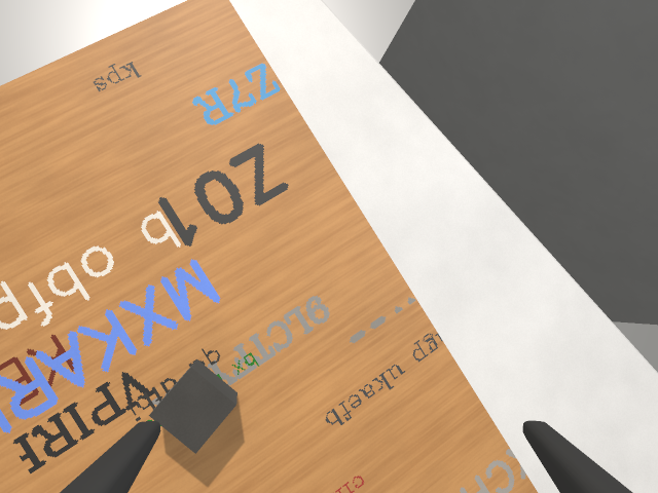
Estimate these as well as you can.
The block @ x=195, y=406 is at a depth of 205 mm.
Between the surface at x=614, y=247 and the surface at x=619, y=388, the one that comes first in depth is the surface at x=619, y=388.
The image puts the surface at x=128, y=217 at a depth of 234 mm.
